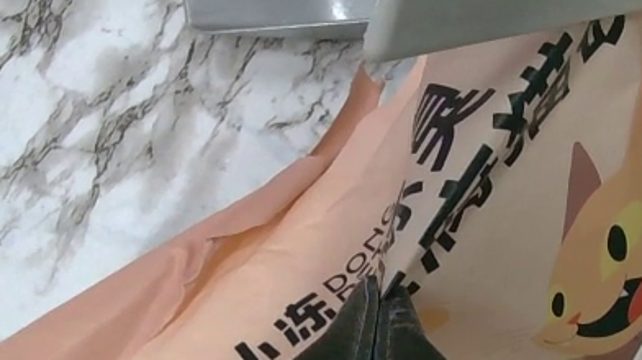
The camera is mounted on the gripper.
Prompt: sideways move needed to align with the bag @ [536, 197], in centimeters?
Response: Maybe 3.9 cm to the right.

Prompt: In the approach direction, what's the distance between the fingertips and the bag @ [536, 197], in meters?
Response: It's 0.027 m.

